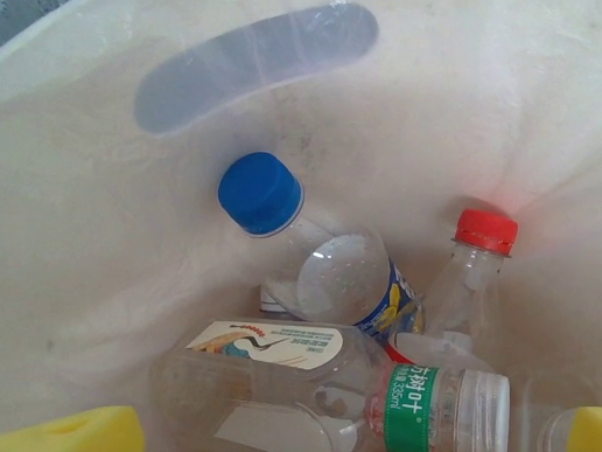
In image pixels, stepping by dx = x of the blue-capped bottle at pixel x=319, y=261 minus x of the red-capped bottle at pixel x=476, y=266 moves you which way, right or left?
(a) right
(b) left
(b)
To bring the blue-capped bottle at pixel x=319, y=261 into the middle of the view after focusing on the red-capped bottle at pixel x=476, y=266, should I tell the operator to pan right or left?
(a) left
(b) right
(a)
